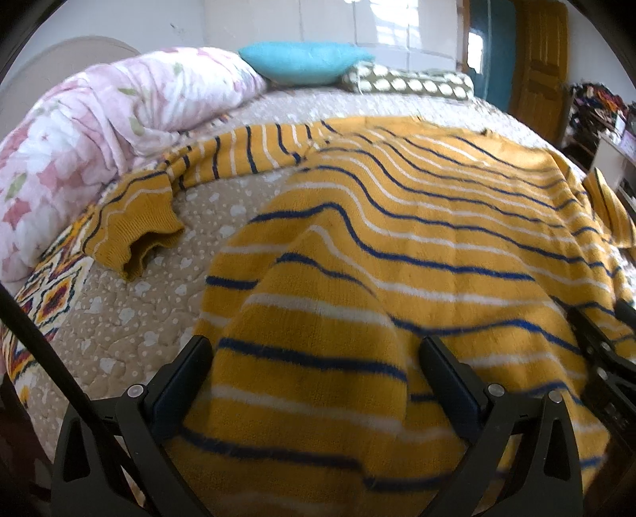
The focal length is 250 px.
the quilted beige bedspread at x=131, y=318 to the mustard-yellow knit sweater at x=398, y=239 dist: 18.1 centimetres
shallower of the point at x=342, y=354 and the point at x=355, y=183: The point at x=342, y=354
farther of the quilted beige bedspread at x=131, y=318 and the point at x=385, y=122: The point at x=385, y=122
depth of the mustard-yellow knit sweater at x=398, y=239: 14.9 centimetres
the point at x=342, y=354 / the point at x=268, y=411 distance: 3.4 centimetres
